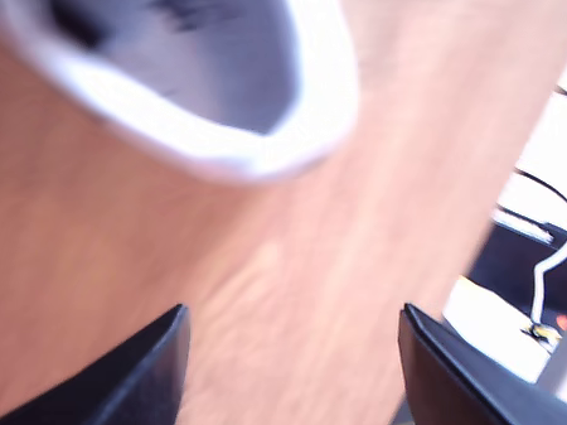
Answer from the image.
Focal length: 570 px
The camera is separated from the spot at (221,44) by 216 mm.
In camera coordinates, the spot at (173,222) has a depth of 259 mm.
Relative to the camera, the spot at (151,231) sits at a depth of 259 mm.
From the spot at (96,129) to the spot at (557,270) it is 832 mm.
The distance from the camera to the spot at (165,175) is 254 mm.
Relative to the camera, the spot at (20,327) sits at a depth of 267 mm.
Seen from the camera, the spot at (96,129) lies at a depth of 248 mm.
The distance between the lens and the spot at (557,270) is 896 mm.
